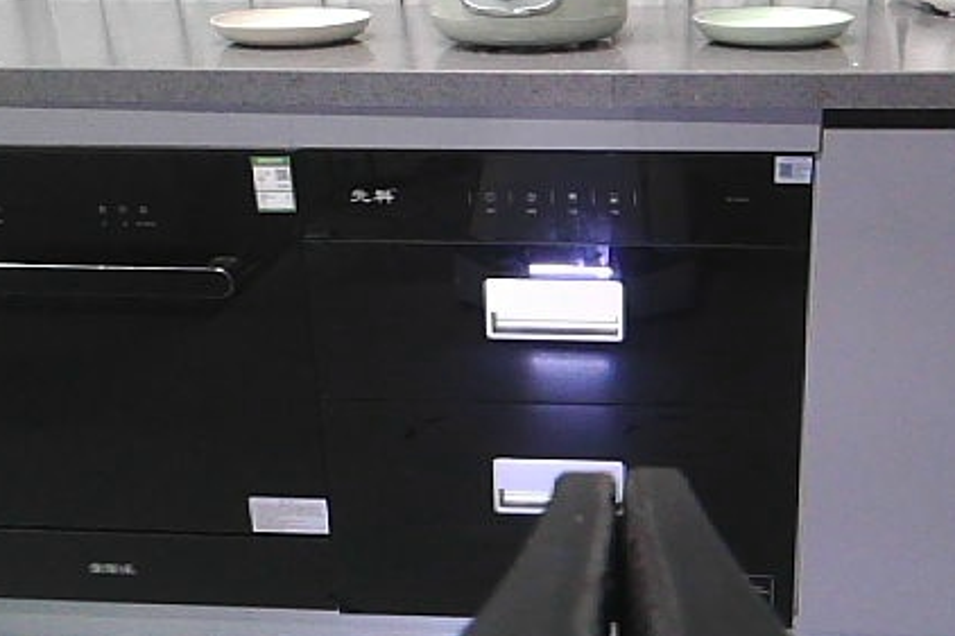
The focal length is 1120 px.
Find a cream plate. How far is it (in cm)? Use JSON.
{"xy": [277, 26], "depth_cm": 136.7}
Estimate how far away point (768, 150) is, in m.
1.231
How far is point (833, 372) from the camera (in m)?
1.315
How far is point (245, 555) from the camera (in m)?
1.471
